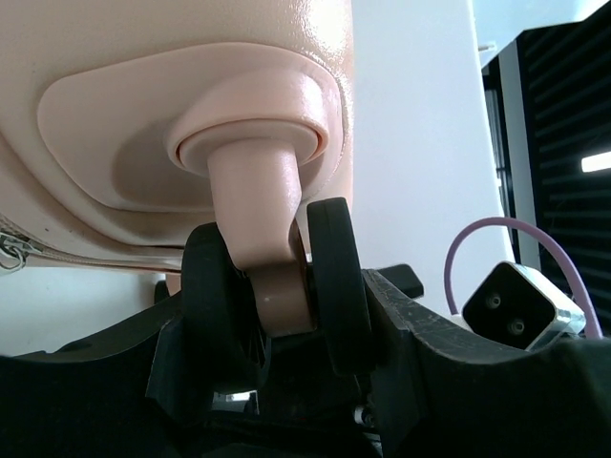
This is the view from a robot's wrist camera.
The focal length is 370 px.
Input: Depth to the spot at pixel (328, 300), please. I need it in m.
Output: Around 0.09 m
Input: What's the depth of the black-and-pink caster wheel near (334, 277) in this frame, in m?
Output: Around 0.09 m
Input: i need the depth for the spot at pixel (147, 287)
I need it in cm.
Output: Around 41 cm
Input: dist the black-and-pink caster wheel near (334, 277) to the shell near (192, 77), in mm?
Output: Around 57 mm
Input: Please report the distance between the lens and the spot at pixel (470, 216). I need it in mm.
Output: Around 751 mm
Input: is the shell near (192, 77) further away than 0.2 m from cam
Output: No
